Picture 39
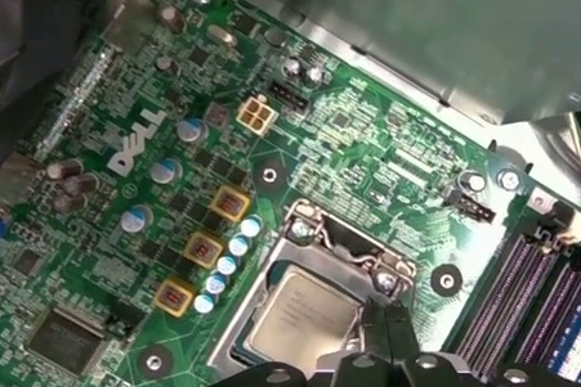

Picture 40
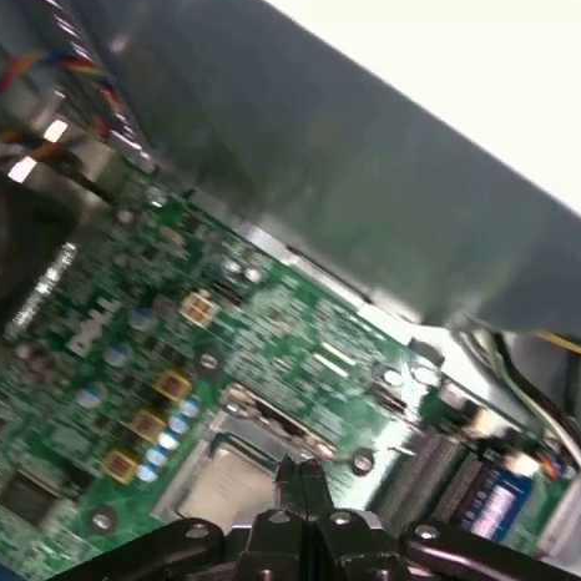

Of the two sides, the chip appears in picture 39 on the left.
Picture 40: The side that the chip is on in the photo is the left.
